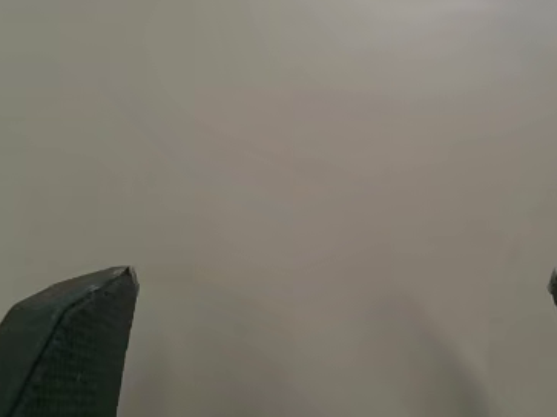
[request] In the actual world, the surface at (x=379, y=311) is how far from the surface at (x=22, y=324)?
[reply] The 3D distance between the surface at (x=379, y=311) and the surface at (x=22, y=324) comes to 91 millimeters.
[request] please estimate depth for the surface at (x=384, y=345)
[reply] From the lens, the surface at (x=384, y=345) is about 136 millimeters away.
[request] Where along the depth axis is the surface at (x=379, y=311), counting from the camera?
[reply] Relative to the camera, the surface at (x=379, y=311) sits at a depth of 143 millimeters.
[request] Which is nearer to us in this shot, the surface at (x=85, y=382) or the surface at (x=306, y=361)?
[reply] Between the surface at (x=306, y=361) and the surface at (x=85, y=382), the nearer to the camera turns out to be the surface at (x=85, y=382).
[request] Let me check the distance from the surface at (x=306, y=361) to the surface at (x=29, y=390).
[reply] From the surface at (x=306, y=361) to the surface at (x=29, y=390) it is 77 millimeters.
[request] Guess how far the surface at (x=69, y=413) is from the lens.
[reply] Along the camera's viewing axis, the surface at (x=69, y=413) is 71 millimeters out.
[request] The surface at (x=29, y=390) is how far from the camera?
[reply] The estimated depth of the surface at (x=29, y=390) from the camera is 62 millimeters.
[request] Please report the distance between the lens and the surface at (x=22, y=324).
[reply] From where the picture was taken, the surface at (x=22, y=324) is about 71 millimeters away.
